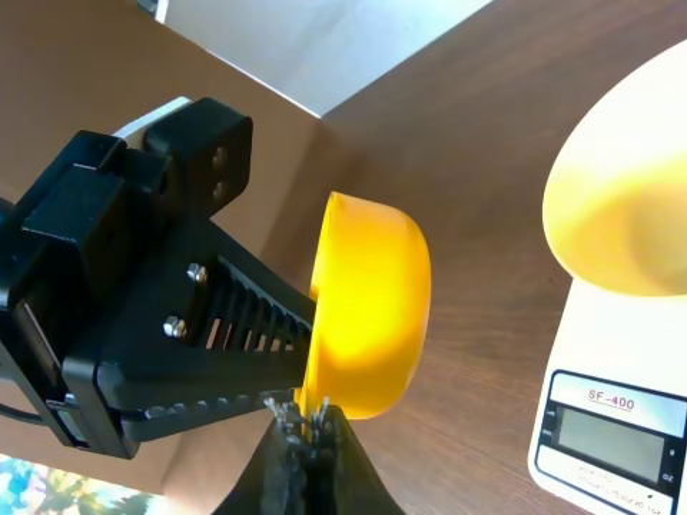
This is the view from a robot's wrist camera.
Query: From where the camera is, is pixel column 505, row 385 the more distant one compared to the bowl at column 679, row 188?
A) No B) Yes
Result: B
Query: From where the camera is, is the scale at column 636, row 429 the more distant one compared to pixel column 205, row 419?
A) No B) Yes
Result: B
Query: From where the camera is, is pixel column 222, row 125 the more distant one compared to pixel column 236, row 97?
A) No B) Yes
Result: A
Query: From where the camera is, is pixel column 451, row 27 the more distant one compared to pixel column 438, row 375?
A) No B) Yes
Result: B
Query: distance from camera to pixel column 304, row 213?
A) 81.3 cm B) 41.3 cm
Result: A
Query: what's the real distance pixel column 438, row 375 to the bowl at column 679, row 188
A) 10.5 cm B) 28.9 cm C) 14.7 cm D) 20.6 cm
Result: D
